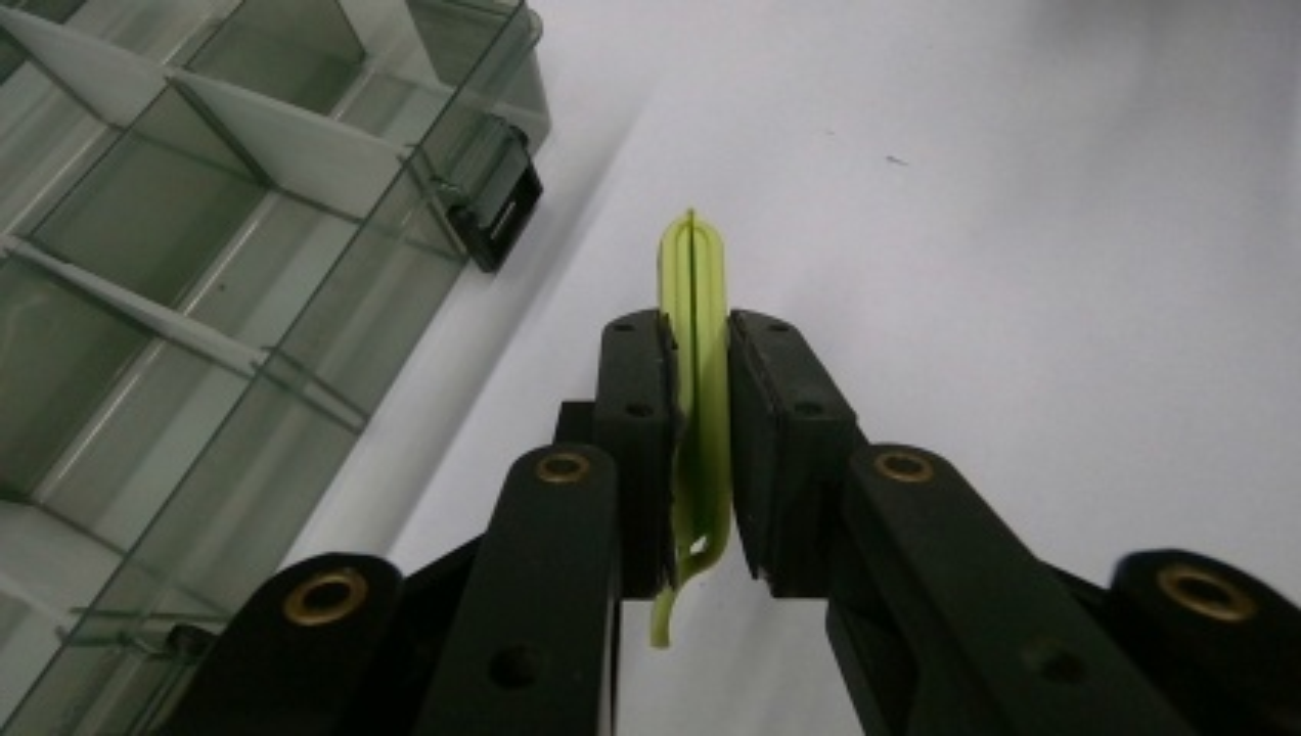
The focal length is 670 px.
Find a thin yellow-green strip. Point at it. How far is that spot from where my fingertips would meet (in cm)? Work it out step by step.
Where the fingertips would meet: at (710, 380), depth ≈ 11.2 cm
Thin yellow-green strip: at (698, 326), depth ≈ 9.8 cm
Ahead = object depth − fingertip depth = 9.8 − 11.2 = -1.4 cm
Right of the fingertips ≈ -0.3 cm
Down from the fingertips ≈ -0.8 cm
Total distance = √(ahead² + right² + down²) = √((-1.4)² + (-0.3)² + (-0.8)²) = 1.6 cm
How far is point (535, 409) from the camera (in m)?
0.15
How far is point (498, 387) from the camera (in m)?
0.16
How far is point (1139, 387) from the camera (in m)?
0.15
